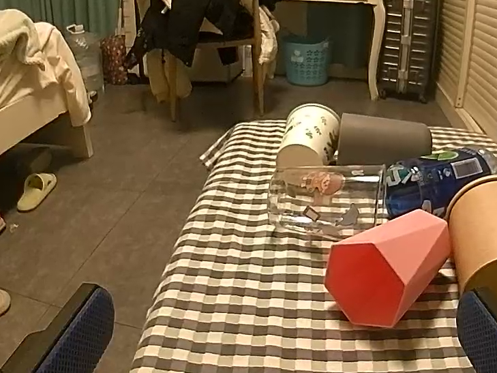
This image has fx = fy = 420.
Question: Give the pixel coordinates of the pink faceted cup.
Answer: (384, 272)

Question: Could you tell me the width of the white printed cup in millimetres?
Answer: approximately 60 mm

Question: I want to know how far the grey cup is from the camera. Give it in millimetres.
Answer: approximately 444 mm

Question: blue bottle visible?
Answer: yes

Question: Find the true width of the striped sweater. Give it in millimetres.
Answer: not in frame

